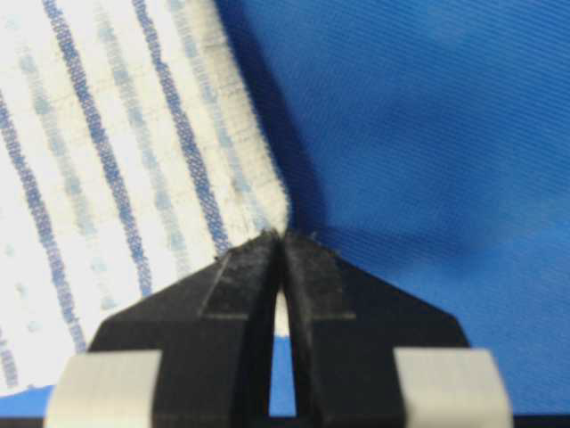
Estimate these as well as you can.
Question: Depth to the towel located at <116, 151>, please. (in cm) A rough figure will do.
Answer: approximately 17 cm

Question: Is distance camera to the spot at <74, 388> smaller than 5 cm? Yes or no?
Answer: no

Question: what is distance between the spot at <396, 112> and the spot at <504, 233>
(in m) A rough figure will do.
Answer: approximately 0.04 m

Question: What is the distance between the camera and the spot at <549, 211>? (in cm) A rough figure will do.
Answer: approximately 16 cm

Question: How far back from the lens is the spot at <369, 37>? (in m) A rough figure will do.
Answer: approximately 0.16 m

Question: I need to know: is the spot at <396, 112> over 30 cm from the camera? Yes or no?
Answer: no

